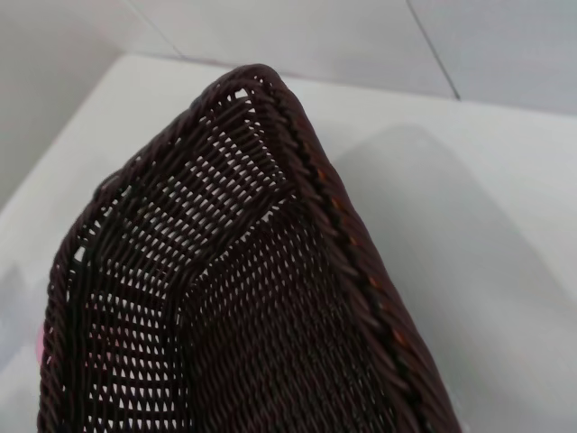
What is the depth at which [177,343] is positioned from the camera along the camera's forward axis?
0.471m

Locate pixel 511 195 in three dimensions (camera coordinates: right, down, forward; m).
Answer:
(0.143, -0.015, 0.362)

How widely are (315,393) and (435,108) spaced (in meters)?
0.240

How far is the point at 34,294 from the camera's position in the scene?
662 mm

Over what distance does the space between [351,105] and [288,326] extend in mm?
215

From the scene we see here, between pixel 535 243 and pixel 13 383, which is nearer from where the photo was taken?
pixel 535 243

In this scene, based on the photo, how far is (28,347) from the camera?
0.612 metres

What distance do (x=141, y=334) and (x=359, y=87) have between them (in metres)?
0.293

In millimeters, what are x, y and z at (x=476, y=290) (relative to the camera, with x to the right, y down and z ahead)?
(114, 45, 344)

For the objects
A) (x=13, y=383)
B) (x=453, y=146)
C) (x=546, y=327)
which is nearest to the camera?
(x=546, y=327)

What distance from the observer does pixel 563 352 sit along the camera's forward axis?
29.8cm

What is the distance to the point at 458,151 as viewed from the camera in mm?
407

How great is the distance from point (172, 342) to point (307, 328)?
13.5cm

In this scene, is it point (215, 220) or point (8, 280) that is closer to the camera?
point (215, 220)

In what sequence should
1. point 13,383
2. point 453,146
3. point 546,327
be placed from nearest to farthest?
point 546,327 → point 453,146 → point 13,383

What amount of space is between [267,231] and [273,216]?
1.5cm

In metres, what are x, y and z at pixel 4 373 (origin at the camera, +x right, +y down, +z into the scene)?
(-0.321, 0.173, 0.611)

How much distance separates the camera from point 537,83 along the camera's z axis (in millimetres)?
350

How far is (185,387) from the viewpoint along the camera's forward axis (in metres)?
0.444

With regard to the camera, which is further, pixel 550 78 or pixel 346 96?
pixel 346 96

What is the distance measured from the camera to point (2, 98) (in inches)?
37.04

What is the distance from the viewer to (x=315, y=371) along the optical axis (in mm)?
380

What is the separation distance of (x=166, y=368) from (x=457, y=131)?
0.298 m
